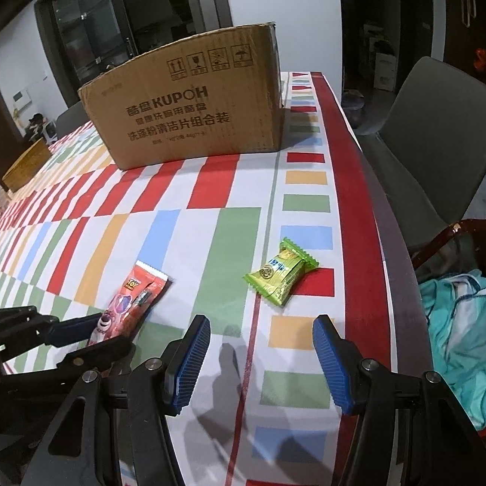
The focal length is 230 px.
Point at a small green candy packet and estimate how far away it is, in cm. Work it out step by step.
Location: (281, 276)
Opposite edges: (260, 294), (301, 248)
Size in the image = sqrt((301 - 260)**2 + (294 - 248)**2) = 62 px
Actual size ~ 4.1 cm
Depth = focal length * actual size / size in the image = 230 * 4.1 / 62 = 15.2 cm
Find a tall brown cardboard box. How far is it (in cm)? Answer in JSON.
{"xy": [191, 108], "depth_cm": 19.7}
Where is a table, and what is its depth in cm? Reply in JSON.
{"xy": [202, 194], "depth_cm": 21.9}
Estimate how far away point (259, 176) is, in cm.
22.4
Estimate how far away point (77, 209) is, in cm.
25.4
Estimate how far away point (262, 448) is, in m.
0.100
